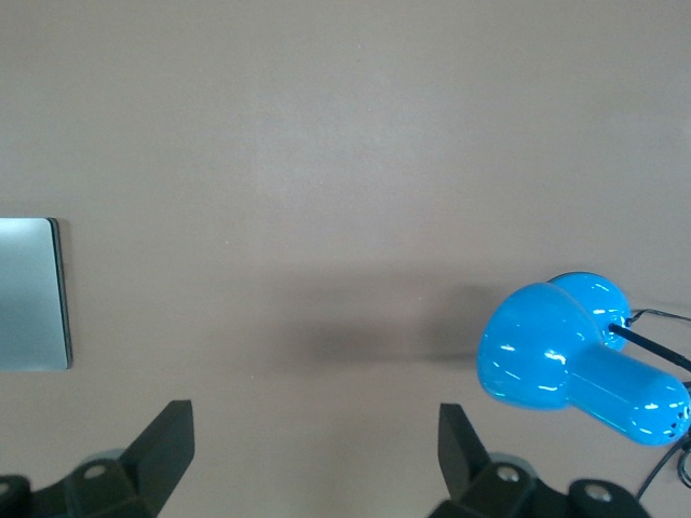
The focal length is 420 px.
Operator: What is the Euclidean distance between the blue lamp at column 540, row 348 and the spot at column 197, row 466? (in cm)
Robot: About 51.6 cm
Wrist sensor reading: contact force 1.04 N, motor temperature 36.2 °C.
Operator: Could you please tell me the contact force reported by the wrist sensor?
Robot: 1.04 N.
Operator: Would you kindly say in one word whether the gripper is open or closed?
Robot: Open
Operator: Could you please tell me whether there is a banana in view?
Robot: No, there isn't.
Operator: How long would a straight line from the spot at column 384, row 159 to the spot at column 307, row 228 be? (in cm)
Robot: About 13.5 cm
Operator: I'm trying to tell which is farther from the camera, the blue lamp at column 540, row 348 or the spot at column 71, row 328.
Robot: The spot at column 71, row 328
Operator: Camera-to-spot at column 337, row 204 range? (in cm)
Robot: About 54.7 cm
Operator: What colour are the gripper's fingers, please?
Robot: Black.
